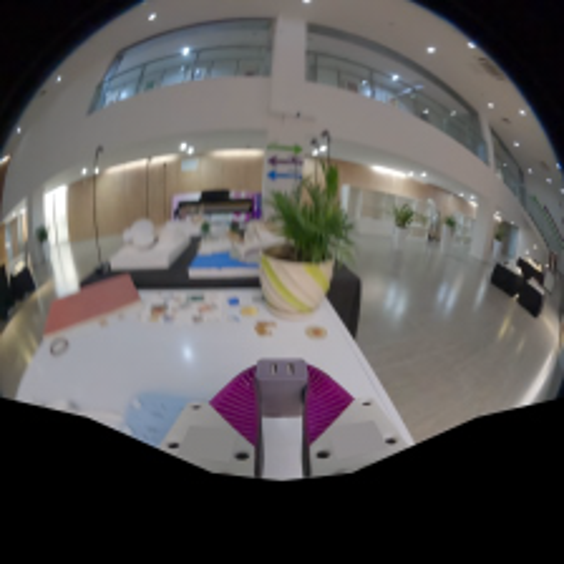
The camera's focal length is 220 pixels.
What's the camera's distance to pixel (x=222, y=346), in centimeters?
42.4

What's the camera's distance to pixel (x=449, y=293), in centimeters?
262.2

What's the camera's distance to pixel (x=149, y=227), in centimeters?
93.7

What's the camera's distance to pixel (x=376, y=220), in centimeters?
561.6

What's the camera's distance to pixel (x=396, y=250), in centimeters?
467.1

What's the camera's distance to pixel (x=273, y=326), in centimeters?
50.4

